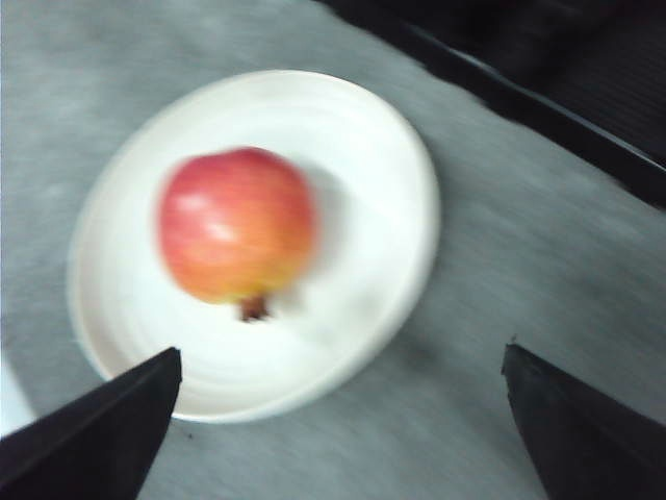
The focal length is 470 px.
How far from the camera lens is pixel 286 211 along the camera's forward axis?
20.5 cm

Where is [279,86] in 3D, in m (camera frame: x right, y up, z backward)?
(-0.037, 0.096, -0.281)

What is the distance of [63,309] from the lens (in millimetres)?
290

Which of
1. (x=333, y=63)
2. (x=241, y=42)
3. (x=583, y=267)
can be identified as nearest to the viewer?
(x=583, y=267)

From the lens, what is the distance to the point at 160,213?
20.9 cm

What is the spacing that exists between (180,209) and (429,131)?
14.9 centimetres

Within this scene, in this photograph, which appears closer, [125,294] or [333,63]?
[125,294]

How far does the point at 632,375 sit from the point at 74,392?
0.285m

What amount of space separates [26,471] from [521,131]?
257mm

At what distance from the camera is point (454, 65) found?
26.7 centimetres

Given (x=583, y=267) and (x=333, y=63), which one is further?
(x=333, y=63)

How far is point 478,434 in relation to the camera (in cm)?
21.0

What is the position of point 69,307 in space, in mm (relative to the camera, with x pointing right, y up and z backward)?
(-167, -36, -290)

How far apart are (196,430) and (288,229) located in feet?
0.393

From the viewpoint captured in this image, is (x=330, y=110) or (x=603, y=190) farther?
(x=330, y=110)

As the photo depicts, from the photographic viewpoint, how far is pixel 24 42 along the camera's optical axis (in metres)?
0.398

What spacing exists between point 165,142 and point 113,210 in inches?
2.08

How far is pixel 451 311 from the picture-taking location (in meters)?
0.233

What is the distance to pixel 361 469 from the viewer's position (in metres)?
0.217

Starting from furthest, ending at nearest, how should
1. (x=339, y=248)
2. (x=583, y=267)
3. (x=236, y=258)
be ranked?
(x=339, y=248), (x=583, y=267), (x=236, y=258)

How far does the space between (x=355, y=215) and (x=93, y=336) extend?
154mm

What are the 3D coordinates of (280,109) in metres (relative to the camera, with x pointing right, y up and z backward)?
(-0.038, 0.085, -0.288)

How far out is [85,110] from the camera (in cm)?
34.8
